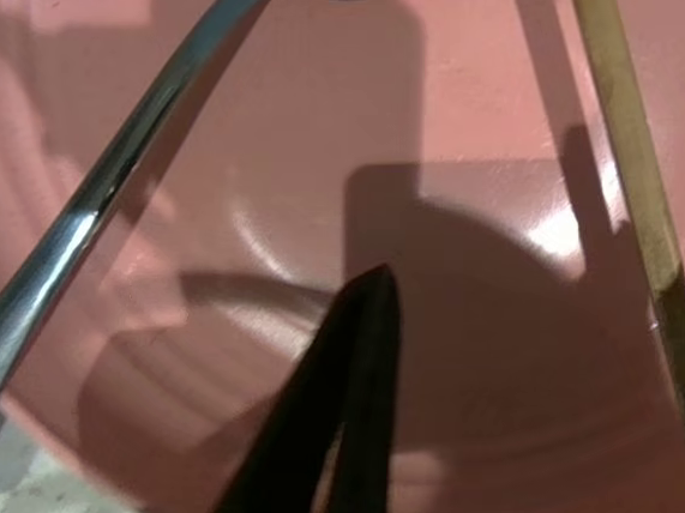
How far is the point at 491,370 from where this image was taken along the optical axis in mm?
168

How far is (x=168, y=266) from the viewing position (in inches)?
6.96

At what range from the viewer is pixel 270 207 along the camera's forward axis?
177mm

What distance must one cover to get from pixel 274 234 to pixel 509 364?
5.9cm

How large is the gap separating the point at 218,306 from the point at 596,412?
8.5 cm

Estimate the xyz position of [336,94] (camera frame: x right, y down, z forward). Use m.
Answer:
(0.000, -0.034, 0.174)

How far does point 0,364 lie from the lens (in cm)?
15.3

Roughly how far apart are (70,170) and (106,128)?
0.037ft

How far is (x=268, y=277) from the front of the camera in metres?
0.18

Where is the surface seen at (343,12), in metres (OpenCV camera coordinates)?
(0.001, -0.051, 0.172)

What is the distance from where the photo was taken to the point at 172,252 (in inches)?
6.97

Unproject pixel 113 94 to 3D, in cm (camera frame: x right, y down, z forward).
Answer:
(-4.5, -3.3, 17.5)

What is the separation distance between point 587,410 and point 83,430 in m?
0.10

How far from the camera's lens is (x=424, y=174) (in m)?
0.17

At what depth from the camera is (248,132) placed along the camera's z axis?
17.6 cm

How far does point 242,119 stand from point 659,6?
92 millimetres

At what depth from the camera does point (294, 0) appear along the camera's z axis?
0.17 m
